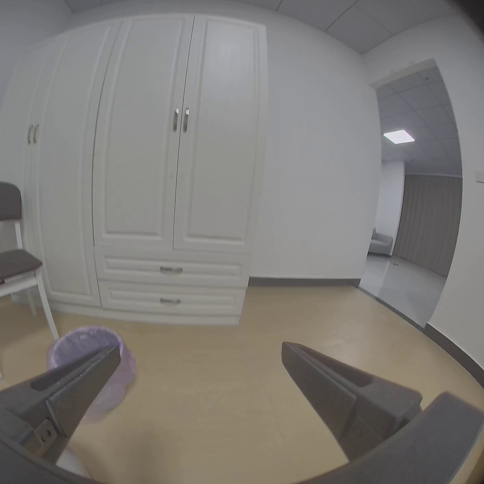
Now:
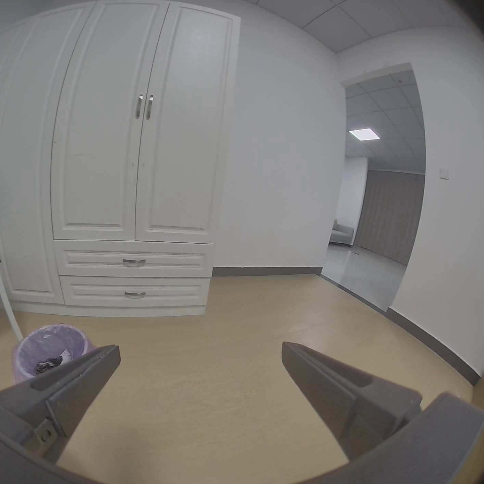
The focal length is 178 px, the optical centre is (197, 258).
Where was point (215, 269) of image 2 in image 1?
[251, 279]
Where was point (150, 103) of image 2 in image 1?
[186, 116]
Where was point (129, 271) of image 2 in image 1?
[166, 279]
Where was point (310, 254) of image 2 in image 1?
[348, 265]
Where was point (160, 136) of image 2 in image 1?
[197, 148]
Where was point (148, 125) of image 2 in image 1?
[185, 138]
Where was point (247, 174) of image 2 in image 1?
[282, 183]
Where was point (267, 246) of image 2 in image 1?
[304, 256]
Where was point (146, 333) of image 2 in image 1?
[179, 340]
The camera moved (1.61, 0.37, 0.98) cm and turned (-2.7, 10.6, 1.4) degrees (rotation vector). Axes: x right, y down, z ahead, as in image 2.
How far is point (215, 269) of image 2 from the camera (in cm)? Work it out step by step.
Match in image 1: (251, 279)
Lens distortion: small
With the camera's turn undone = (251, 279) rotated by (2.7, -10.6, -1.4) degrees = (217, 269)
Shift in x = 217 - 215 = 2 px, too small to triangulate
Depth by eye: about 160.4 cm
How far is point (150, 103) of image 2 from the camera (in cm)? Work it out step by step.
Match in image 1: (186, 116)
Lens distortion: too large to triangulate
Depth by eye: about 59.4 cm
